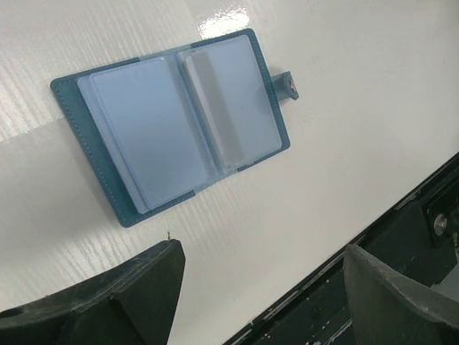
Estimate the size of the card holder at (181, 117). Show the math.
True size ≈ 15.5 cm
Edge pixels: (87, 155), (267, 71)
Size in the image = √((267 - 87)² + (155 - 71)²) = 199 px
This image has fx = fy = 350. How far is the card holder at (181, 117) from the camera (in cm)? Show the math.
Depth = focal length · true size / size in the image = 350 · 15.5 / 199 = 27.3 cm
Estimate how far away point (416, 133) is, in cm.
42.6
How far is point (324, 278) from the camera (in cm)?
36.9
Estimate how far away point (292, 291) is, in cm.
34.6
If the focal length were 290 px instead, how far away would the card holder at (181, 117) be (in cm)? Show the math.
Depth = focal length · true size / size in the image = 290 · 15.5 / 199 = 22.6 cm
